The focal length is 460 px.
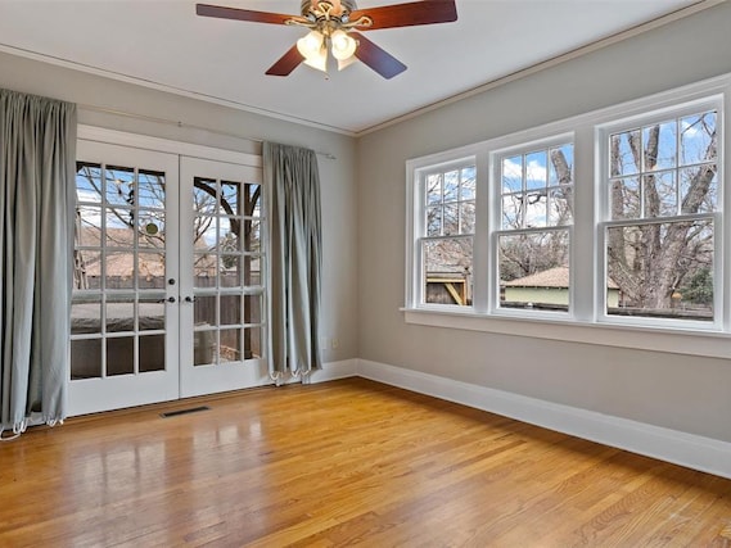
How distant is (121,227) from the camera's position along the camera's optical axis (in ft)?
12.4

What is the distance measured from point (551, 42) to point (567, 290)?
174 centimetres

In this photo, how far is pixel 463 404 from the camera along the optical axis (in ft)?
13.2

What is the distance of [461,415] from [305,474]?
1580 millimetres

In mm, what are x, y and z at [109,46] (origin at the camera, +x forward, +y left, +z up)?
(3239, 1798, 1598)

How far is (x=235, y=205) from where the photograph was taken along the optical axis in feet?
14.5

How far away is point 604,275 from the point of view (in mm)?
3211

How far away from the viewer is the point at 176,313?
159 inches

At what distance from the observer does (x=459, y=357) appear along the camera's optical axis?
13.6 ft

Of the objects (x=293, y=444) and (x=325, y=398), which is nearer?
(x=293, y=444)

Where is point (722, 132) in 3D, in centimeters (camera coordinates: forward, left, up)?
(265, -204, 81)

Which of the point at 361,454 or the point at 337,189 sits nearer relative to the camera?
the point at 361,454

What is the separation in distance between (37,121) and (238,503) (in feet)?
9.93

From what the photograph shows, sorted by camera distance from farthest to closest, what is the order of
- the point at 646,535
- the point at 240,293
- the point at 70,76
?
the point at 240,293
the point at 70,76
the point at 646,535

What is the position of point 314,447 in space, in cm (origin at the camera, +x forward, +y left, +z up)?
(303, 34, -113)

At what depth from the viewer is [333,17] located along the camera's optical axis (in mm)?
2309

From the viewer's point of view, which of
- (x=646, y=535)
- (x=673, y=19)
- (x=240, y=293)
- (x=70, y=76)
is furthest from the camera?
(x=240, y=293)

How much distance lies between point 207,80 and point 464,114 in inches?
87.0

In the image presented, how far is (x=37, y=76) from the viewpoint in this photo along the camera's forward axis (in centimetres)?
339

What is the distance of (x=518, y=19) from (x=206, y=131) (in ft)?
9.07

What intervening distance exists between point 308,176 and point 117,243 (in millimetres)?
1919

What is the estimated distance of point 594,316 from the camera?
322 centimetres
